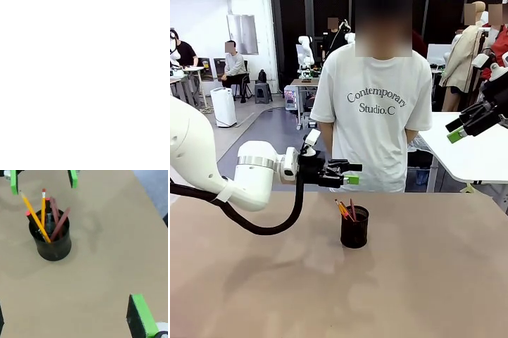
the pens at [46, 218] z distance from camera = 479 mm.
far object point [157, 178] vs point [91, 276] = Point [157, 178].
depth of point [118, 229] = 578 mm.
